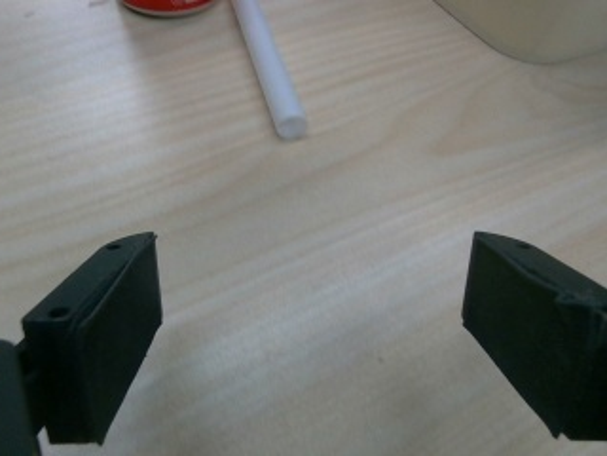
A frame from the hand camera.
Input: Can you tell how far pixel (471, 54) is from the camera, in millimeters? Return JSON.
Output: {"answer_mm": 211}
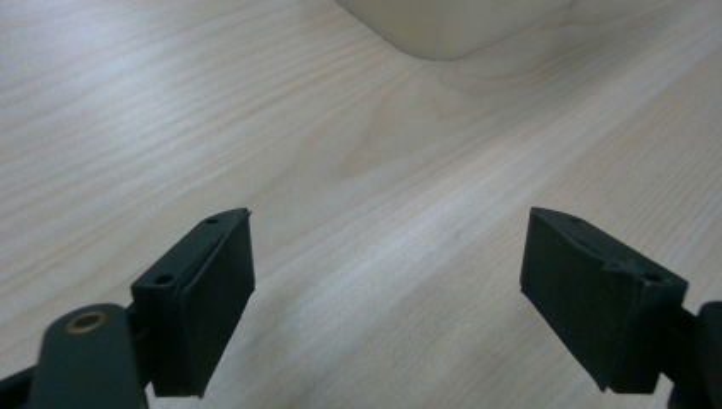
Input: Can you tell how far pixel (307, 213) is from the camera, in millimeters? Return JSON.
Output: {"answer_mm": 138}
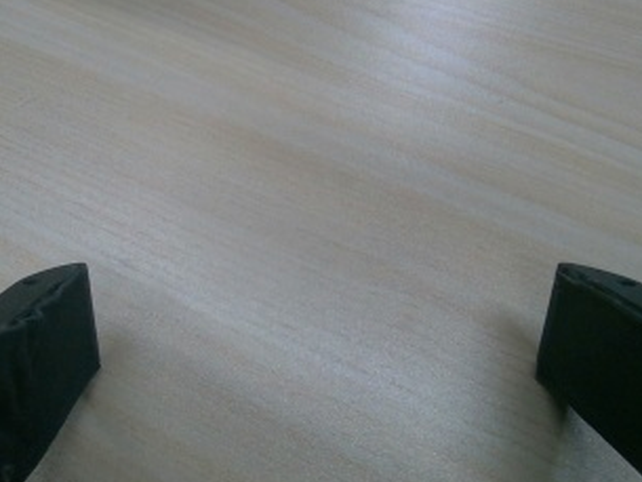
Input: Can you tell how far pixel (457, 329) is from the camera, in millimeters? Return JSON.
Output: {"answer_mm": 109}
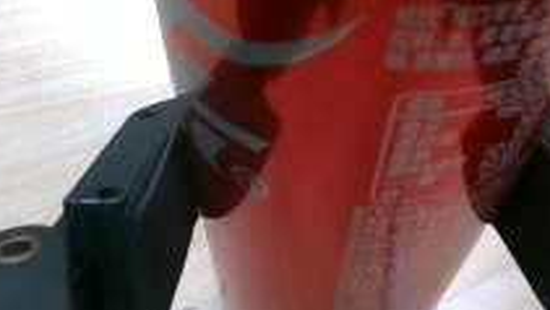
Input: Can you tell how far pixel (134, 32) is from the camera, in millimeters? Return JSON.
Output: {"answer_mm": 257}
